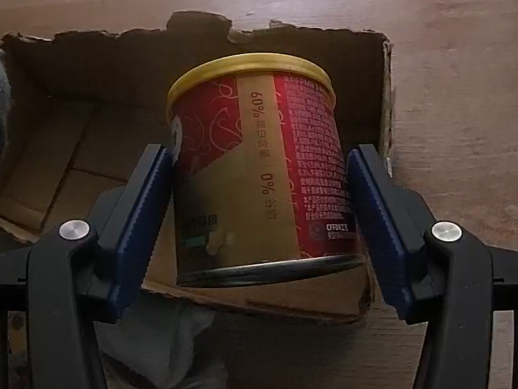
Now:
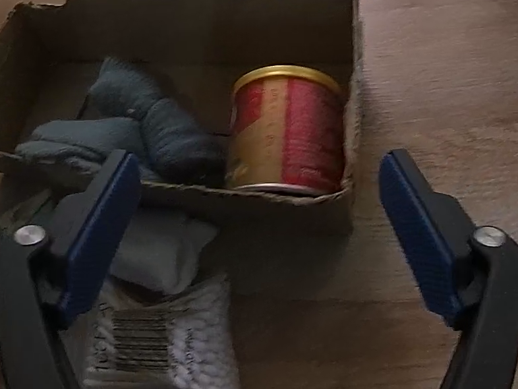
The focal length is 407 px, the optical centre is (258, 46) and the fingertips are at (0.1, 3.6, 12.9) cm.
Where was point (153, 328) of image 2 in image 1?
out of view
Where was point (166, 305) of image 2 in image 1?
out of view
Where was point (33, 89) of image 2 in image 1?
[26, 129]
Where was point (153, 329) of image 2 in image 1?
out of view
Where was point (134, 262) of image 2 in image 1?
[127, 353]
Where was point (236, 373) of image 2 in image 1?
out of view
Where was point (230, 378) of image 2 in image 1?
out of view
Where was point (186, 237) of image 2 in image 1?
[181, 330]
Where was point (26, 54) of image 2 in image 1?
[17, 89]
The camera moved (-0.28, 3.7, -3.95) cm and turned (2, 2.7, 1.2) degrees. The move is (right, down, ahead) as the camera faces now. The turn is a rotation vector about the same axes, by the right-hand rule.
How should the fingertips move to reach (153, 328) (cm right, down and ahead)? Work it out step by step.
Match in image 1: out of view, so can't triangulate
Depth ~ 14.3 cm
Right of the camera ~ -4.6 cm
Down from the camera ~ 12.4 cm
From the fingertips = (right, down, depth) - fingertips = (-4.6, 12.4, 14.3) - (0.1, 3.6, 12.9) = (-4.7, 8.8, 1.4) cm
If I closed now, would that point be between the fingertips? no
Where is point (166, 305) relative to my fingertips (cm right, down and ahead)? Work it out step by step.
Match in image 1: out of view, so can't triangulate
Depth ~ 15.1 cm
Right of the camera ~ -4.1 cm
Down from the camera ~ 11.6 cm
From the fingertips = (right, down, depth) - fingertips = (-4.1, 11.6, 15.1) - (0.1, 3.6, 12.9) = (-4.2, 8.0, 2.2) cm
If I closed now, would that point be between the fingertips? no
